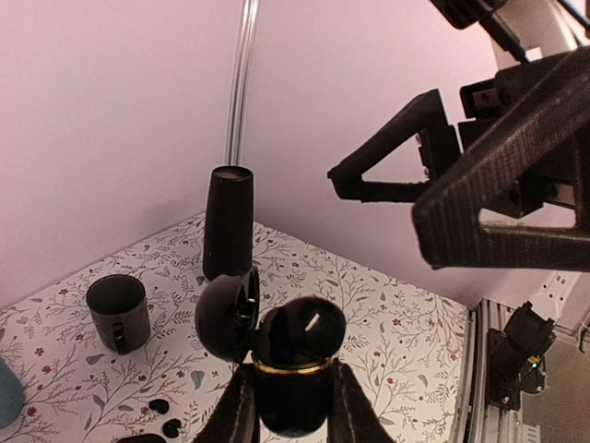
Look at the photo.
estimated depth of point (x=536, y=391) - 387 millimetres
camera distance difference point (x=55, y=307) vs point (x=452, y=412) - 60 millimetres
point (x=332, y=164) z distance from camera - 731 millimetres
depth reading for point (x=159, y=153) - 640 millimetres
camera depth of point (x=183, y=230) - 739 millimetres
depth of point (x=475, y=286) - 642 millimetres
